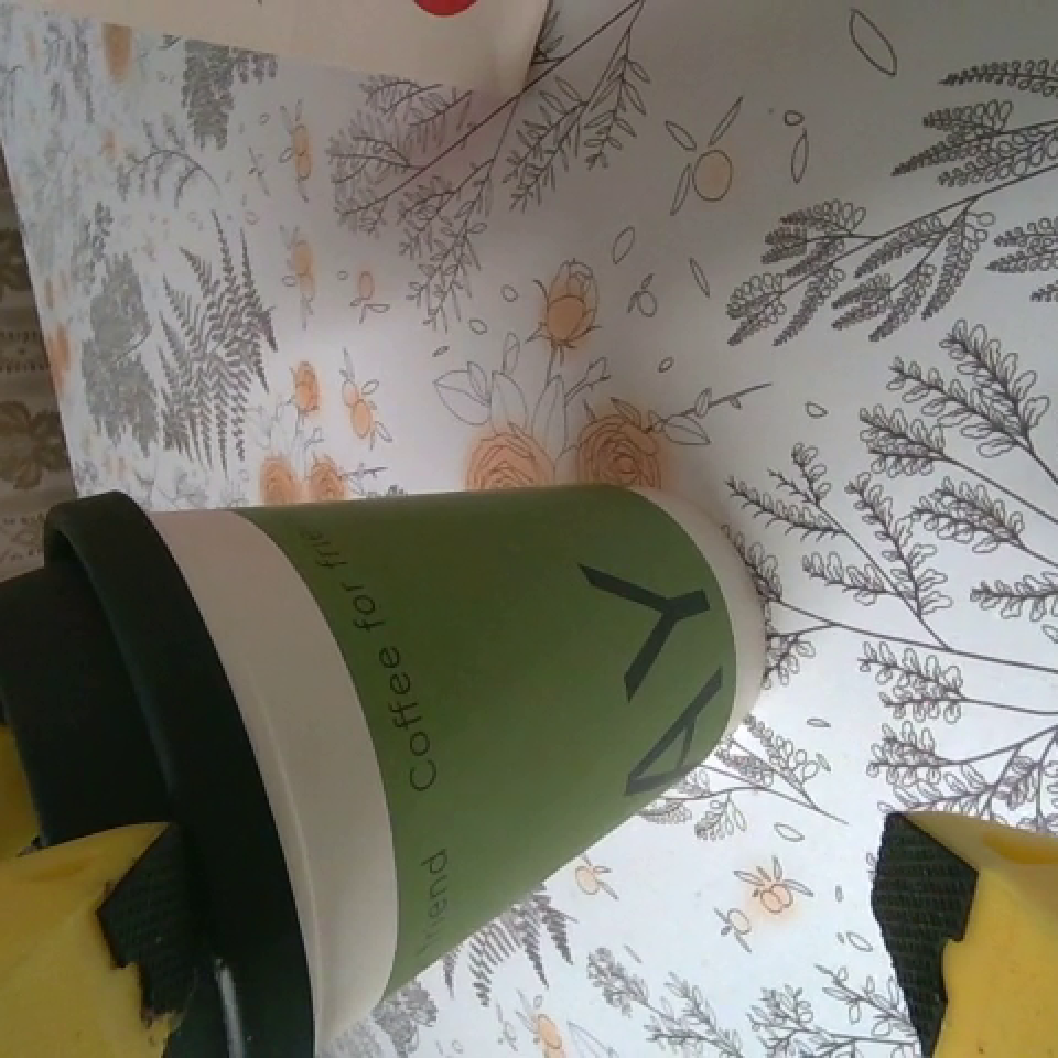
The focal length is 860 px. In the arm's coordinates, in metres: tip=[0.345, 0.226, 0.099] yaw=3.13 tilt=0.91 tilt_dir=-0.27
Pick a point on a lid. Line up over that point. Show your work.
Lid: at (212, 761)
Going straight down, the gripper lands at: (934, 657)
Error right in the picture ≈ -0.024 m
Error up in the picture ≈ 0.011 m, after correcting for the viewing angle (in raw pixels, the point is below the landing spot)
Picture right, in the arm's axes = (cos(yaw), sin(yaw)) = (cos(3.13), sin(3.13)) = (-1.000, 0.012)
Picture up, in the arm's axes = (-sin(yaw), cos(yaw)) = (-0.012, -1.000)
Move = error right · picture right + error up · picture up = -0.024 · (-1.000, 0.012) + 0.011 · (-0.012, -1.000) = (0.024, -0.011) m
New position = tip + move = (0.345, 0.226) + (0.024, -0.011) = (0.369, 0.215) m
Length of the move = √(0.024² + (-0.011)²) = 0.026 m
Lined up already (within 0.02 m)? 0.026 ≥ 0.02, so no
